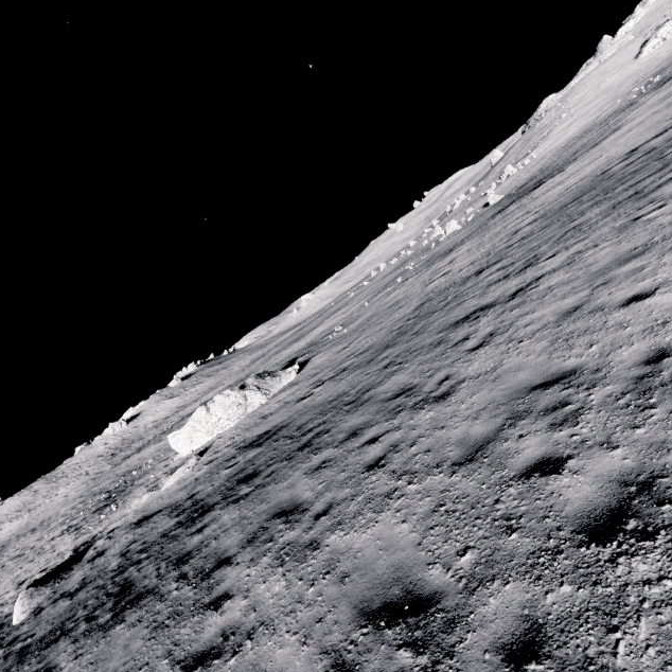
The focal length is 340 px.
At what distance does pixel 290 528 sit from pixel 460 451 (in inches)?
143

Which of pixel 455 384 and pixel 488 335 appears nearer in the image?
pixel 455 384

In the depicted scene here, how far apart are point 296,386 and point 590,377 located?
1713cm

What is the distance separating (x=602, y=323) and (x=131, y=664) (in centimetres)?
1024

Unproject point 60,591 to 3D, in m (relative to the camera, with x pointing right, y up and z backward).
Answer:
(-10.20, -9.50, -12.53)

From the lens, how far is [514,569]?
11.0 feet

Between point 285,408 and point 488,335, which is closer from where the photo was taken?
point 488,335

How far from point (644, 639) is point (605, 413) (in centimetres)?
261

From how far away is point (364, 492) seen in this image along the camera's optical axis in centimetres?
617

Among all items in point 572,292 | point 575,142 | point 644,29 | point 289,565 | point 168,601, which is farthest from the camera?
point 644,29

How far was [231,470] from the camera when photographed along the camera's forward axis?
13.1 m

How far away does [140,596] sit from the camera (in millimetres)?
8061

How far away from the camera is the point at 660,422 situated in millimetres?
3782

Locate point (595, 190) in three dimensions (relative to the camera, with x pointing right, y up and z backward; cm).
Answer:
(1102, 619, -1446)

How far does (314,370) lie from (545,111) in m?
85.1

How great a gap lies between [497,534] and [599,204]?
44.3ft

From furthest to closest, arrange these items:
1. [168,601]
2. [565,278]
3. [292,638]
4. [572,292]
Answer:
[565,278] → [572,292] → [168,601] → [292,638]

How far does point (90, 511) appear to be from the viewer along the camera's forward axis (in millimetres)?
26622

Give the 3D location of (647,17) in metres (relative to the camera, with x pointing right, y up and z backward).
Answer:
(64.18, 65.66, -70.33)

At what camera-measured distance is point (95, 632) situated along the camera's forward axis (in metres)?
7.78

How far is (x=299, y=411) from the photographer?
14758mm

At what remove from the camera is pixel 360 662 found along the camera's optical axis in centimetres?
349

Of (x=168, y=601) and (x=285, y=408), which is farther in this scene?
(x=285, y=408)
